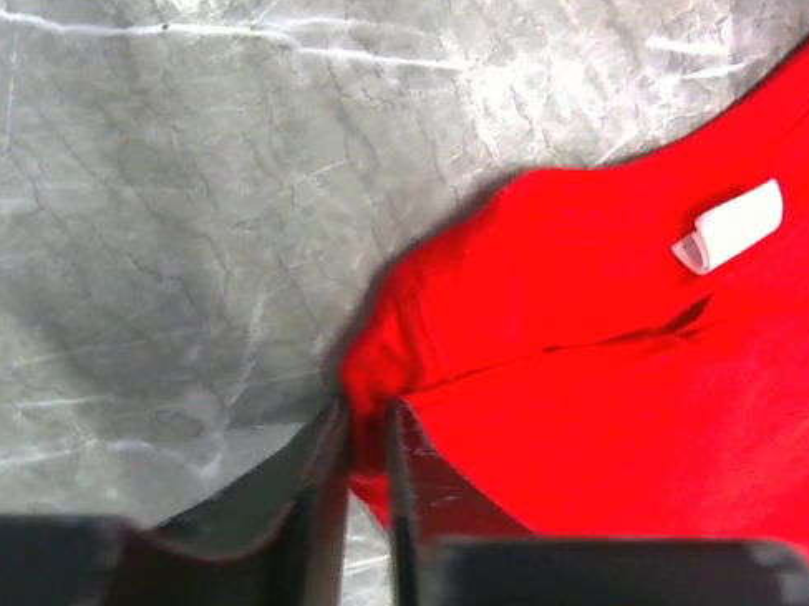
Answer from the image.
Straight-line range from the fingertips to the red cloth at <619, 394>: 78 mm.
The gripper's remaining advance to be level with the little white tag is 46 mm.
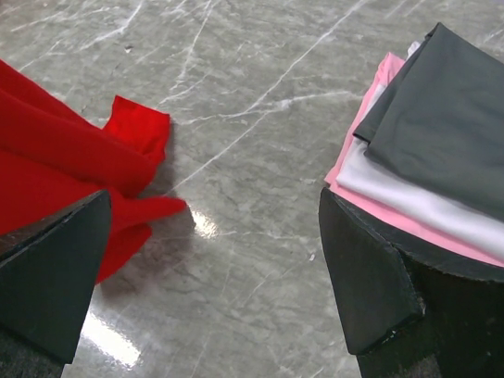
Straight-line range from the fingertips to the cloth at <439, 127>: 307 mm.
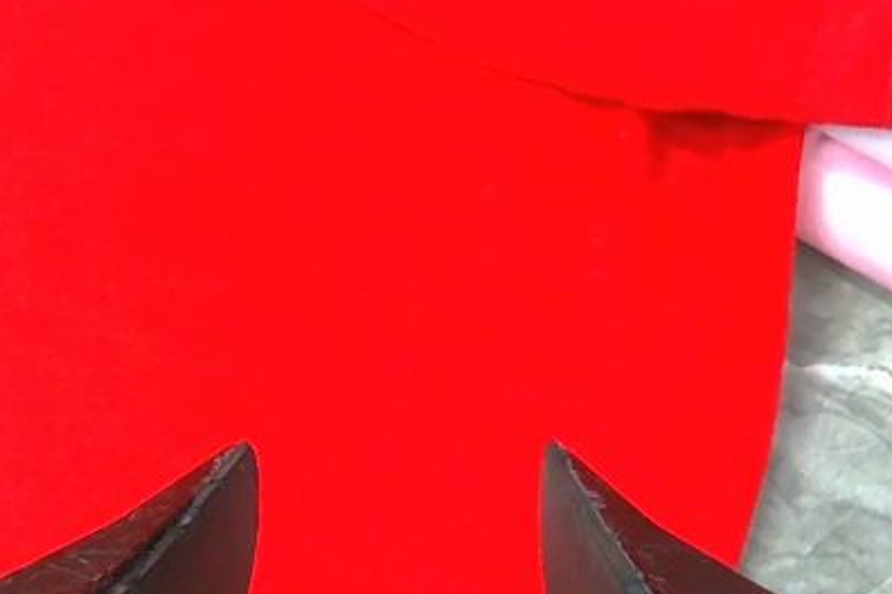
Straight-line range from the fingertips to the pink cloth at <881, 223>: 134 mm.
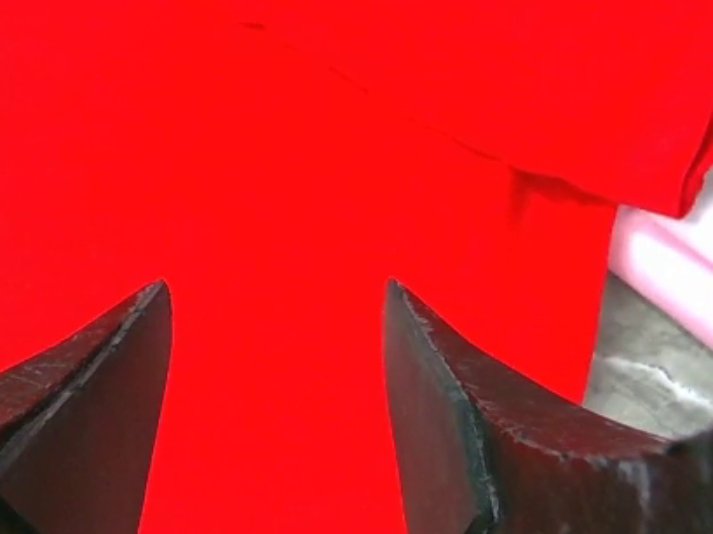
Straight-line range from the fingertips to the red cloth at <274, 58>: 187 mm.
